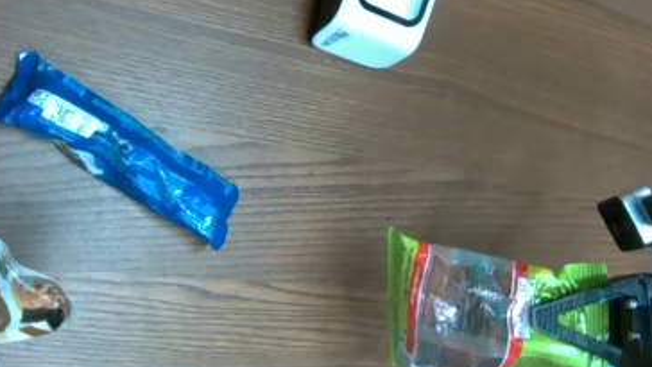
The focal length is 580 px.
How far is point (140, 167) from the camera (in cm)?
43.1
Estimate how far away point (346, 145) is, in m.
0.56
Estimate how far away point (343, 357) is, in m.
0.54
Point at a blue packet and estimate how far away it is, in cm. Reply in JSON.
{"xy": [47, 104], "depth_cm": 40.0}
